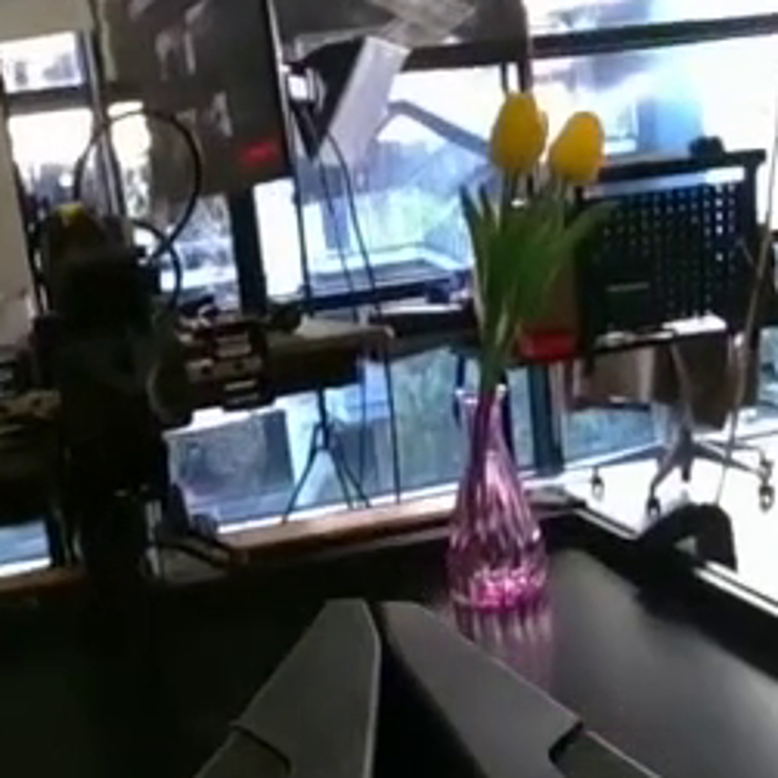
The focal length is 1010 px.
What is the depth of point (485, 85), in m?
3.580
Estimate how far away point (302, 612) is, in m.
0.731
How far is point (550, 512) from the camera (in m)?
0.819
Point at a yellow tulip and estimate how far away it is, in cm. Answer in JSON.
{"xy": [519, 131], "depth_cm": 63.3}
